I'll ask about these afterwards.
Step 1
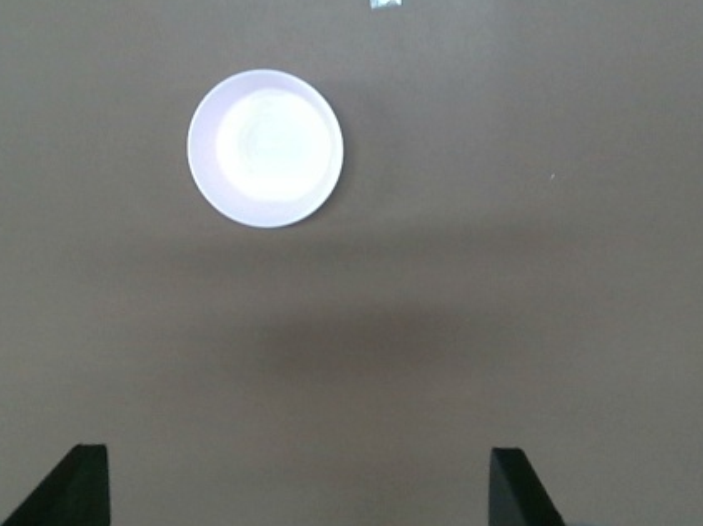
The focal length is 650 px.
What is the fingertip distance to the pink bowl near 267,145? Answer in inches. About 15.4 inches straight-line.
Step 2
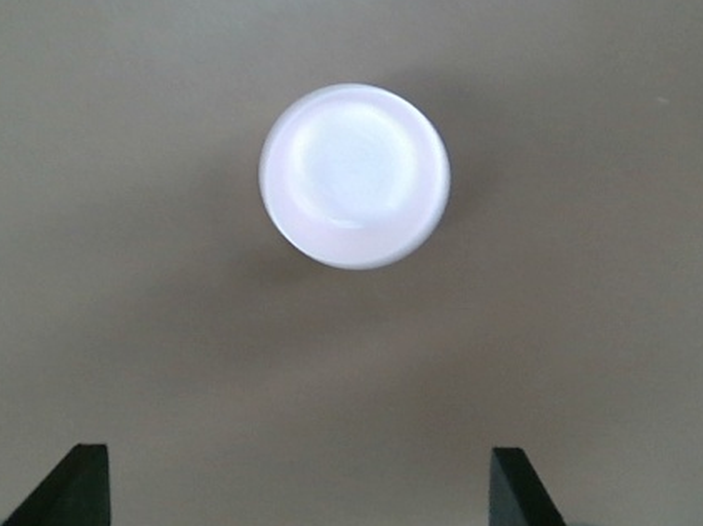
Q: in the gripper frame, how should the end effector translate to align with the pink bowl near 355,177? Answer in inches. 0.7 inches to the right and 2.5 inches up, roughly.
